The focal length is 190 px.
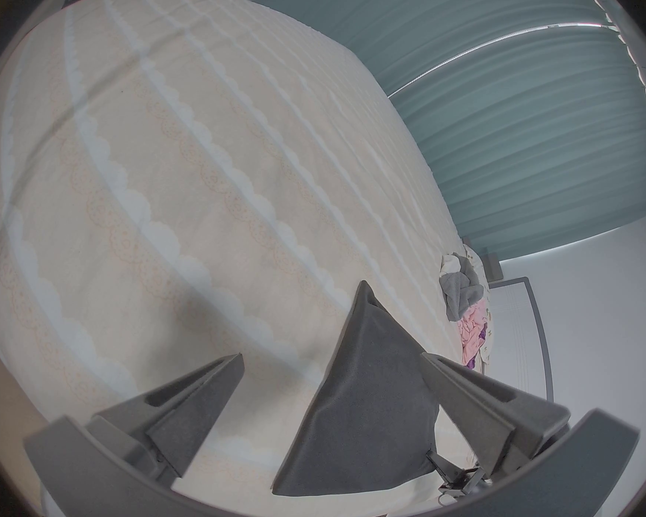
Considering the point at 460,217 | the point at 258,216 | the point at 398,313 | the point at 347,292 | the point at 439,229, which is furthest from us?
the point at 460,217

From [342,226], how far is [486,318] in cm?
75.0

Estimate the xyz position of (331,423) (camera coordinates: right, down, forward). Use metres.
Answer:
(0.006, 0.137, 0.128)

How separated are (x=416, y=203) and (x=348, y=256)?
374mm

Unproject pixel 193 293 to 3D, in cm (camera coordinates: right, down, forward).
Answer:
(-7.9, 2.1, 10.4)

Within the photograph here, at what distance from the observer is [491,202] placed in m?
1.174

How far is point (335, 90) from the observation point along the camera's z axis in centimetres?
34.1

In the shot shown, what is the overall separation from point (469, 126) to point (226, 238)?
163.6 cm

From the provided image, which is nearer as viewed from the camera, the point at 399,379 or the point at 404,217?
the point at 399,379

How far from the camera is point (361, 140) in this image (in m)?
0.342

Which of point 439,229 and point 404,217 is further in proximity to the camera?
point 439,229

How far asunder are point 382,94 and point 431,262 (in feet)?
3.111

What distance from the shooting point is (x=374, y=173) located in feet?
1.090

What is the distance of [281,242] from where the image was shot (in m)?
0.160

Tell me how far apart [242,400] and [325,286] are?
0.387 ft

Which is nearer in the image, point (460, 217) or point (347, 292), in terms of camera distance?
point (347, 292)

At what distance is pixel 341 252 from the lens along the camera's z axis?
0.210m

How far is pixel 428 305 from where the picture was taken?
367 mm

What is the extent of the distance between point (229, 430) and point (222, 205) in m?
0.155

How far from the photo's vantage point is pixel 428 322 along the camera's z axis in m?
0.346

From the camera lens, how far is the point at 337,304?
185 millimetres

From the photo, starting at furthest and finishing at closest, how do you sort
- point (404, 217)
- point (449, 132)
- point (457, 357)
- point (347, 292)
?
point (449, 132), point (457, 357), point (404, 217), point (347, 292)

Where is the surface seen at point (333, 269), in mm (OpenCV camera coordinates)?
(11, 12, 195)
